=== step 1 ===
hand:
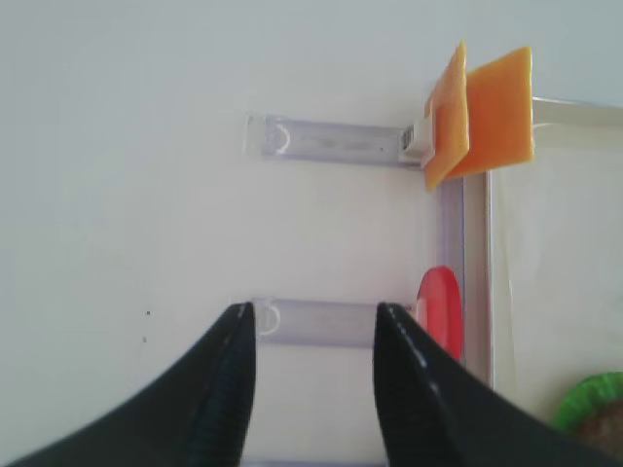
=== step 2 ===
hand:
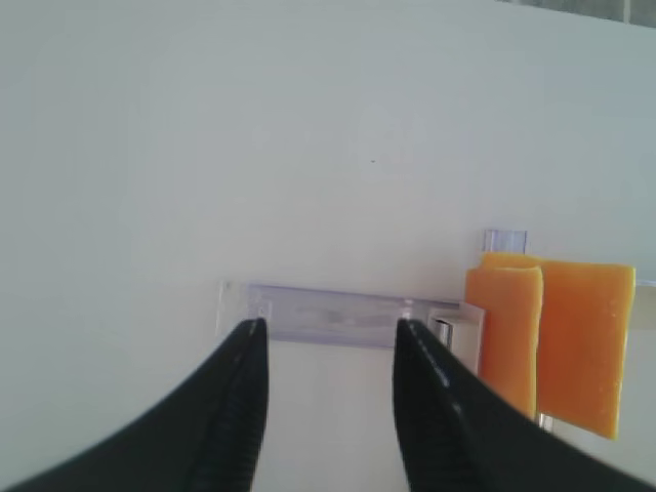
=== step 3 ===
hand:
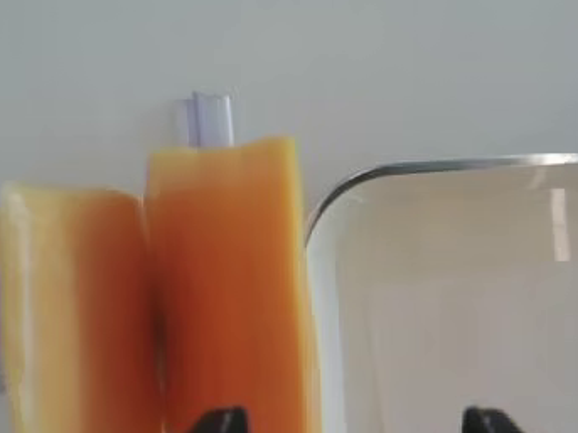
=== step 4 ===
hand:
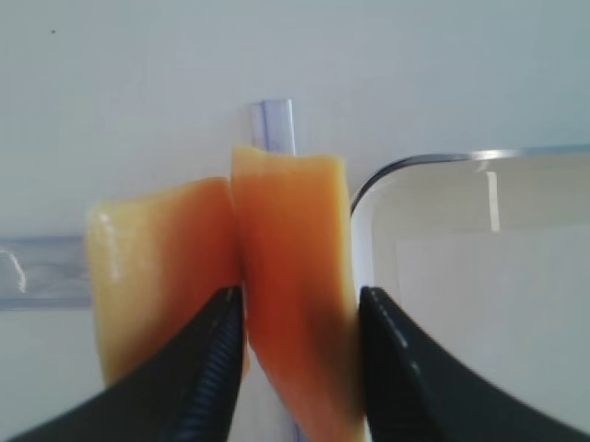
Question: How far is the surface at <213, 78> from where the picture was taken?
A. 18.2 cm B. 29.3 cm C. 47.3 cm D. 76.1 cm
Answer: A

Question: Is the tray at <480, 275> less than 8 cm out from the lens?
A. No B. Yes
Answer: A

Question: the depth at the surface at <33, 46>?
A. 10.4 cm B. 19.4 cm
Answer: B

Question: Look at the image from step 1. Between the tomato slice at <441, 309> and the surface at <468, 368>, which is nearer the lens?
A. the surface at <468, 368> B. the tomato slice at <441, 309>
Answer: B

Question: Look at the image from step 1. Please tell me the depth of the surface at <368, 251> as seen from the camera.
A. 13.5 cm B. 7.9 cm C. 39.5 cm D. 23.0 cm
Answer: C

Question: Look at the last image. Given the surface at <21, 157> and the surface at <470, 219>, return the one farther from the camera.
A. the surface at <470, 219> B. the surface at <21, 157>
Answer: B

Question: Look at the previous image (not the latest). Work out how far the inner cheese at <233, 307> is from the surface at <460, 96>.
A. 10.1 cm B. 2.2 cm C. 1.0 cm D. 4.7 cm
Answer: A

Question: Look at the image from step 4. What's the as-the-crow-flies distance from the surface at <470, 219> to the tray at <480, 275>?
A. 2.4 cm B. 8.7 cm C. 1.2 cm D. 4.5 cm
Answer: A

